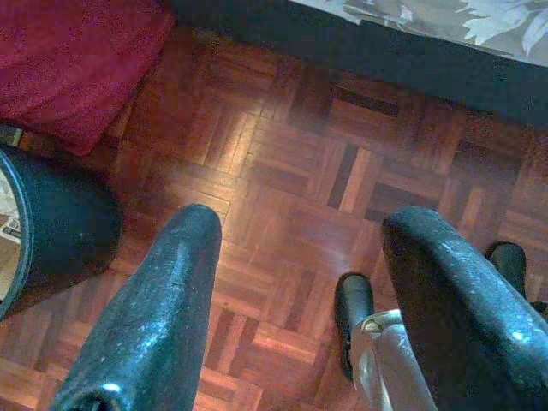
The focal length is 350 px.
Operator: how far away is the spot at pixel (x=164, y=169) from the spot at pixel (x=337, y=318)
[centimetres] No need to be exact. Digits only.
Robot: 44
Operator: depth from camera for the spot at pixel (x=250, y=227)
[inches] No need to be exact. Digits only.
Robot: 26
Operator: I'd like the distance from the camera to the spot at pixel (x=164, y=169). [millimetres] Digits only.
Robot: 685
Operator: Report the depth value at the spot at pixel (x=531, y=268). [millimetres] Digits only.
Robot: 629
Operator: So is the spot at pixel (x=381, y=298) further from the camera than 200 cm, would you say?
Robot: no
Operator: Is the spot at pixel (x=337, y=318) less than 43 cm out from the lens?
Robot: no
